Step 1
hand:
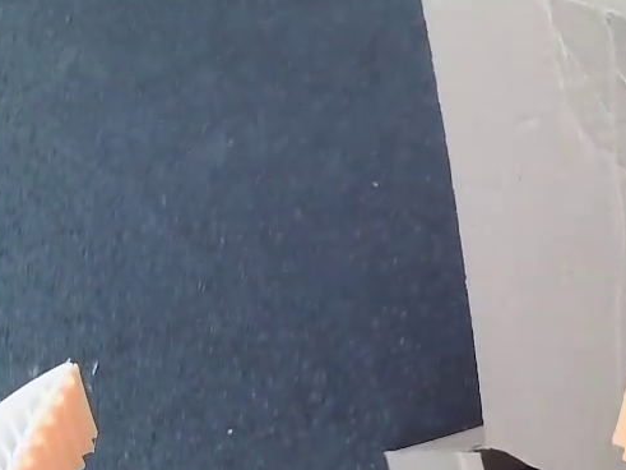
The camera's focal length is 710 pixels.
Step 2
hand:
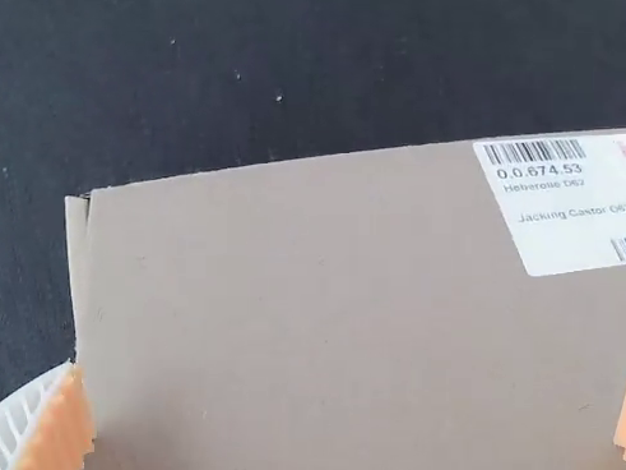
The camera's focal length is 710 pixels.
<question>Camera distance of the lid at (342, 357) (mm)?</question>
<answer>139 mm.</answer>
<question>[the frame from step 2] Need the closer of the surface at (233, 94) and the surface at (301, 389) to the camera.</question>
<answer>The surface at (301, 389).</answer>
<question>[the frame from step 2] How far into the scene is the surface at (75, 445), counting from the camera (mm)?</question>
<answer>118 mm.</answer>
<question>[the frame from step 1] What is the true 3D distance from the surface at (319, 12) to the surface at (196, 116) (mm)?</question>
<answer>79 mm.</answer>
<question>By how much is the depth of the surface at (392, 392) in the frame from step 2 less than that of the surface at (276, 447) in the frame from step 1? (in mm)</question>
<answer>118 mm.</answer>
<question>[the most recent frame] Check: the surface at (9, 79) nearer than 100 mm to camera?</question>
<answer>No.</answer>
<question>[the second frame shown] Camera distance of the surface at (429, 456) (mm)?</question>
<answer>127 mm.</answer>
